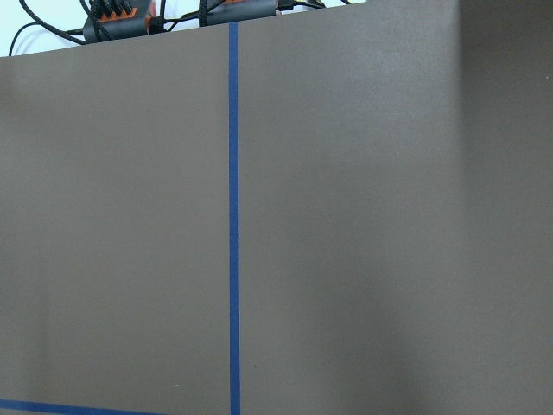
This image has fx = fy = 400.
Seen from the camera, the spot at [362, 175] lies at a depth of 37.6 centimetres.
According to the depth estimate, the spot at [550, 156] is 34.3 centimetres from the camera.
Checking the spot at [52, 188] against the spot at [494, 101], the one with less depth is the spot at [494, 101].
